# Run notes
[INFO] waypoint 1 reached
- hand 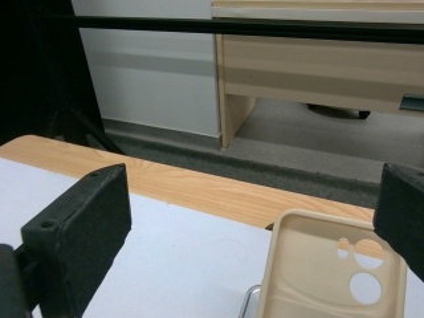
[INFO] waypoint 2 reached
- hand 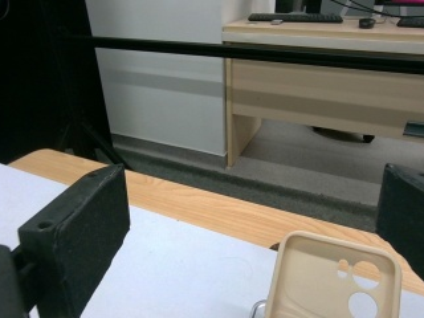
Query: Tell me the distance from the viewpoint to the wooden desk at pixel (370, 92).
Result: Around 1.14 m.
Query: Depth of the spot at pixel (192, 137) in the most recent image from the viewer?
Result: Around 1.64 m.
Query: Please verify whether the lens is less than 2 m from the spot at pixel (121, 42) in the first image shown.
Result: Yes.
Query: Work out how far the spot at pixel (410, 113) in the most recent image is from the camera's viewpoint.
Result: Around 1.11 m.
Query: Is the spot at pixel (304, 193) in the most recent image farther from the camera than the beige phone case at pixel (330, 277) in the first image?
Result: Yes.
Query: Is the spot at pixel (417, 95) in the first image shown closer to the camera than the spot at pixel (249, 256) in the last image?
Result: No.
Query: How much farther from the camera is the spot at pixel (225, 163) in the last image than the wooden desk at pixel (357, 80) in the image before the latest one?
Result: 0.48 m.
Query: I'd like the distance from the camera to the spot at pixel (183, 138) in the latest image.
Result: Around 1.68 m.
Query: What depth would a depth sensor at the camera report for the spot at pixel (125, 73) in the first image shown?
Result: Around 1.60 m.
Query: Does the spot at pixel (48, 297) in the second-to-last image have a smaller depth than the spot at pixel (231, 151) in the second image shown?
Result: Yes.
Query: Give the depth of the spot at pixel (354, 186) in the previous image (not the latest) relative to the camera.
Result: Around 1.31 m.
